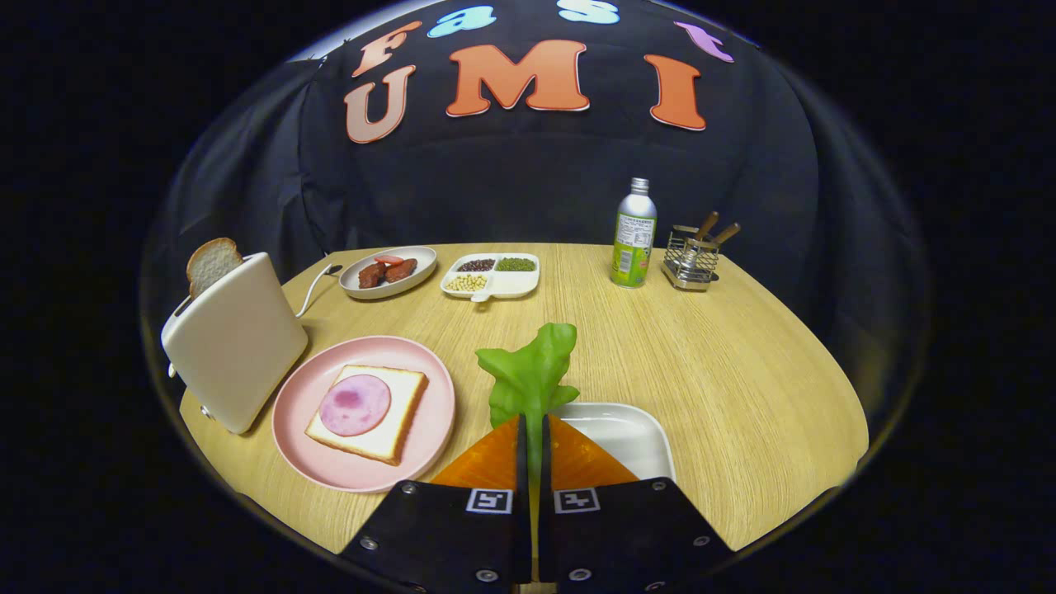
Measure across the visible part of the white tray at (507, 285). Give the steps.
Real size ≈ 17.6 cm
Opposite edges: (443, 278), (539, 278)
Size in pixels = 539 - 443 = 96 px
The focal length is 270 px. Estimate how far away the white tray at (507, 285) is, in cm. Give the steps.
Depth = focal length * real size / size in pixels = 270 * 17.6 / 96 = 49.5 cm
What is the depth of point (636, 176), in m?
0.593
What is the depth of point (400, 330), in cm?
35.3
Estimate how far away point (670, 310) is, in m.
0.389
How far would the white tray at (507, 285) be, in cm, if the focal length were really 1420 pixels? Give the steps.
Depth = focal length * real size / size in pixels = 1420 * 17.6 / 96 = 260.3 cm
